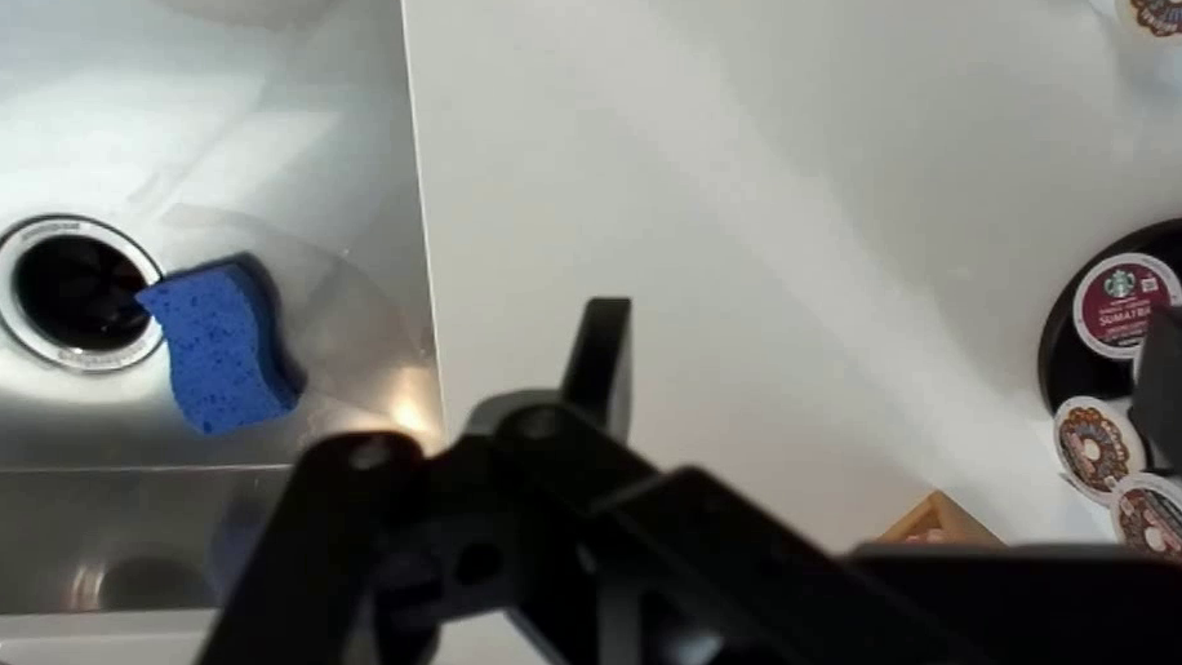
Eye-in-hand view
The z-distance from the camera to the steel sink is 0.443 m.
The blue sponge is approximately 0.061 m in width.
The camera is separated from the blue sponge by 0.502 m.
